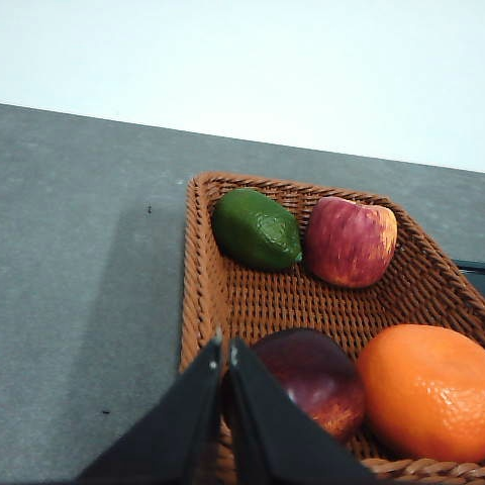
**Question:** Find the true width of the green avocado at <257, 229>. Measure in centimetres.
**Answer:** roughly 5.7 cm

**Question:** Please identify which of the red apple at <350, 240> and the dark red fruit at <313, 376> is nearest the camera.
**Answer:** the dark red fruit

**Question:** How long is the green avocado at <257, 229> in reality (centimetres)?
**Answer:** roughly 8.3 cm

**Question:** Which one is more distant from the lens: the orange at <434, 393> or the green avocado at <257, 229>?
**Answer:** the green avocado

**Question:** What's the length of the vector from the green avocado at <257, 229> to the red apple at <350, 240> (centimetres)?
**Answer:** roughly 7.0 cm

